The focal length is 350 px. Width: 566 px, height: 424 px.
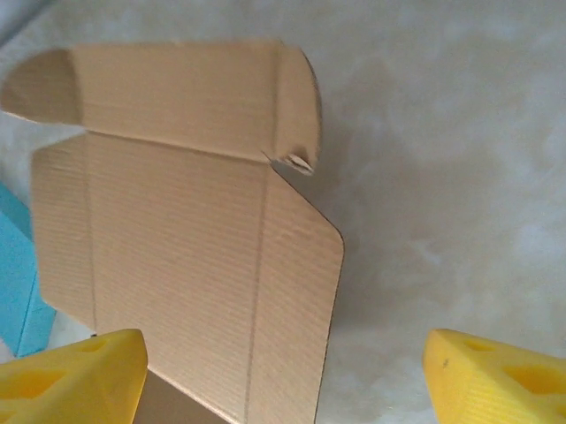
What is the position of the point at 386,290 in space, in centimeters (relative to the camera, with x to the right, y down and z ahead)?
(6.1, 4.4, 20.5)

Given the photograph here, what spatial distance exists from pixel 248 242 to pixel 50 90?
155mm

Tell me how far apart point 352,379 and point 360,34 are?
0.698 feet

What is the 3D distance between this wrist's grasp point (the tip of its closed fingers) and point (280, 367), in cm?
7.7

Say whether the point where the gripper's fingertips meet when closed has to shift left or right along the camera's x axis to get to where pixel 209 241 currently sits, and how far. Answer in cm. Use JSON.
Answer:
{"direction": "left", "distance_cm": 3.9}

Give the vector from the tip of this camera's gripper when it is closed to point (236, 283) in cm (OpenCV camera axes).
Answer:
(-2.4, -0.2, 8.0)

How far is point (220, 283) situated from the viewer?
18.0 cm

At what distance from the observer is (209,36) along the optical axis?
270mm

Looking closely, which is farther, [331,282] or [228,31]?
[228,31]

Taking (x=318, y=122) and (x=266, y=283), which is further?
(x=266, y=283)

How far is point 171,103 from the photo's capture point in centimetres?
17.5

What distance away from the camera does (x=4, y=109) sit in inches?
7.70

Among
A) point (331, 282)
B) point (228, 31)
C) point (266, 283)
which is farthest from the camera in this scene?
point (228, 31)

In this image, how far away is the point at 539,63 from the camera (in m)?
0.17

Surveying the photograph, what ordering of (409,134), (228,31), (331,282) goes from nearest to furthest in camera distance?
1. (331,282)
2. (409,134)
3. (228,31)

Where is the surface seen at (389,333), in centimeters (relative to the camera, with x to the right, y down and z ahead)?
(6.3, 6.9, 20.4)

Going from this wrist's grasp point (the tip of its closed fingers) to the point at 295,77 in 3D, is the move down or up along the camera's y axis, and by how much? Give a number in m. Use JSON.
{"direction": "up", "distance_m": 0.091}

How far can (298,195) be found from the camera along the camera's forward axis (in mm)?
144

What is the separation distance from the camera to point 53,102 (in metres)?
0.21

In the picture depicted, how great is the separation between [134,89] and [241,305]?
0.13 meters

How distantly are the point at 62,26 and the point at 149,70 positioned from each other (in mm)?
287

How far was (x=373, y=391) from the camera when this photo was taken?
208 mm

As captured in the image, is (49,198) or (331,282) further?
(49,198)

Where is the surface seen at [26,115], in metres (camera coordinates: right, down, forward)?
(-0.150, -0.059, 0.201)

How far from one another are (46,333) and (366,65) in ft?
1.38

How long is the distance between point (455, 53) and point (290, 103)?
0.11m

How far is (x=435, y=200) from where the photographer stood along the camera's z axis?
0.628 ft
